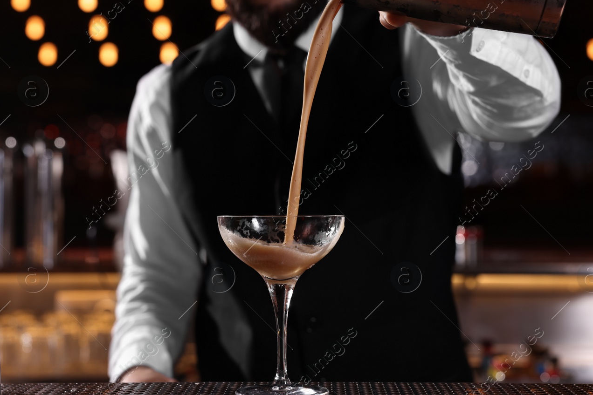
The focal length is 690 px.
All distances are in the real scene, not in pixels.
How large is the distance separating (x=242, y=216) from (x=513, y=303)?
2705mm

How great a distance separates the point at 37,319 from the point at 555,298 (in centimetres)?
248

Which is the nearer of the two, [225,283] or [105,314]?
[225,283]

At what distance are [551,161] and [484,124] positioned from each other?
232cm

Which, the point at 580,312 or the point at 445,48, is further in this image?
the point at 580,312

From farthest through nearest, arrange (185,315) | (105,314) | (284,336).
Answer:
(105,314) → (185,315) → (284,336)

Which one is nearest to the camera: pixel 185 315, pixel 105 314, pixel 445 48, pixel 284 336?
pixel 284 336

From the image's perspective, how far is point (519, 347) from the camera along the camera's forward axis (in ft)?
10.6

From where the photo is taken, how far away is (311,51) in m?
1.18

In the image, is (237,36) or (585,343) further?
(585,343)

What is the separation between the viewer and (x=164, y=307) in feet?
5.57

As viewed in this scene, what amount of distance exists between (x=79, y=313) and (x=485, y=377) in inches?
74.1

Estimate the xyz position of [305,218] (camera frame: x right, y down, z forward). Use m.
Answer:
(0.01, 0.03, 0.97)

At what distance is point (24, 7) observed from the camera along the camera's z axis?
304 centimetres

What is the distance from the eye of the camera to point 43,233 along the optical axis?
118 inches

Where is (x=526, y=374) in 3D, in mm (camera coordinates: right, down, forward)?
(970, 745, 2907)

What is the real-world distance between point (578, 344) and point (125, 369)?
2.64 meters

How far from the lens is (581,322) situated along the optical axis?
3297mm

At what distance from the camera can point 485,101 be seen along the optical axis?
4.89ft

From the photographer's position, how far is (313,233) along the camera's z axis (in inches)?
39.0

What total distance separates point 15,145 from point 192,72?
146cm

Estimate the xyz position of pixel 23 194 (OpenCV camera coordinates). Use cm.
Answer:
(-142, -1, 363)

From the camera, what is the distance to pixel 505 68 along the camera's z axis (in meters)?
1.35
